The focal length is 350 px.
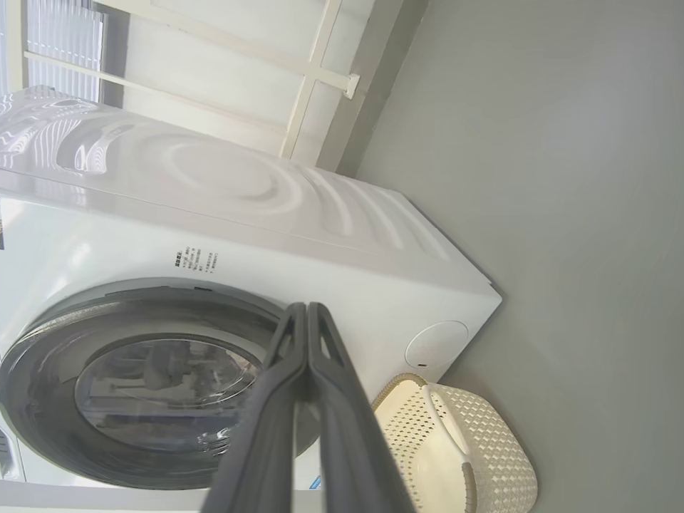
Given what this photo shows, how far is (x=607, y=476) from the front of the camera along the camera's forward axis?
416 millimetres

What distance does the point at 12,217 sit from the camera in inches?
13.52

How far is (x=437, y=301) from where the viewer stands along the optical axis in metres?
0.548

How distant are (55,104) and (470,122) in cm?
82.1

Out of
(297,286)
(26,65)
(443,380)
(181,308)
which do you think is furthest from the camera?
(26,65)

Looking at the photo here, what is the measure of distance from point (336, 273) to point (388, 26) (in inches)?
39.53

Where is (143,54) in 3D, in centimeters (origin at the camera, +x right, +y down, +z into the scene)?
(-67.7, -69.2, 116.1)

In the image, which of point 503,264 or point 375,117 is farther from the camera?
point 375,117

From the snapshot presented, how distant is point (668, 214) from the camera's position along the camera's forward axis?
44.3 centimetres

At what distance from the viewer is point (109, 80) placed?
116.6 centimetres

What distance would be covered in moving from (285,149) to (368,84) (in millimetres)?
399

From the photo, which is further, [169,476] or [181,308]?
[169,476]

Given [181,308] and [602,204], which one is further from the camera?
[602,204]

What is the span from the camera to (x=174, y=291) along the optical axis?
0.395 meters

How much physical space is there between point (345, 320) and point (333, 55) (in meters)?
1.157

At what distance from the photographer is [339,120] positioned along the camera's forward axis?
1368 mm

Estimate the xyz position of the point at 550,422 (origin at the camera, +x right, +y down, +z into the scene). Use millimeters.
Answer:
(283, 227, 496)

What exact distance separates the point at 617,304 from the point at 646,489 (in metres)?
0.206

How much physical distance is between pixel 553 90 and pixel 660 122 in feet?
0.652

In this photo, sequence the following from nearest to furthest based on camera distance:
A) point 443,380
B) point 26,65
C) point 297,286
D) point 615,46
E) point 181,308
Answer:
point 181,308
point 297,286
point 615,46
point 443,380
point 26,65

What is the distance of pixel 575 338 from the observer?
1.641 feet

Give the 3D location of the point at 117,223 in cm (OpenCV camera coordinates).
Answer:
(-24.8, -3.8, 36.1)

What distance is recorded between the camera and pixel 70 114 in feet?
1.868
